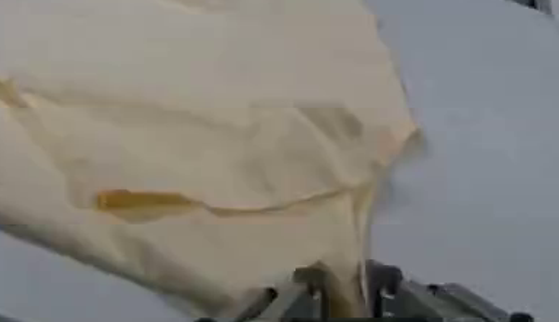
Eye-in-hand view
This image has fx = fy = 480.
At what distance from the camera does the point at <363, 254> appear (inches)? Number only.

10.3

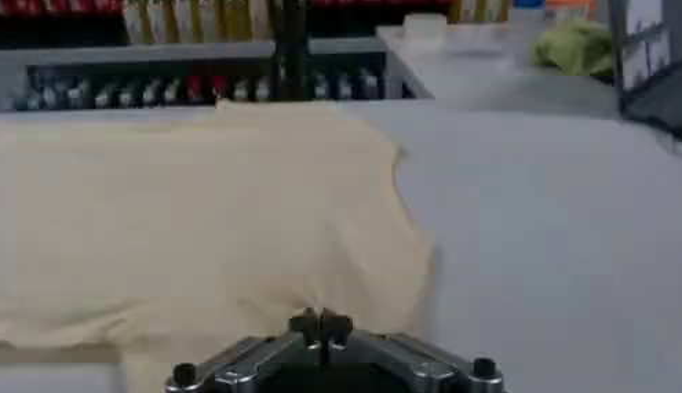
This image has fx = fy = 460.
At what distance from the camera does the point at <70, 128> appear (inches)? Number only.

23.9

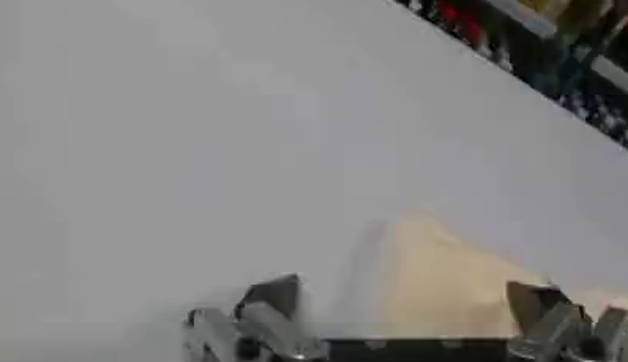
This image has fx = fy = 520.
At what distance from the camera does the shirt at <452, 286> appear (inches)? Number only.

11.0

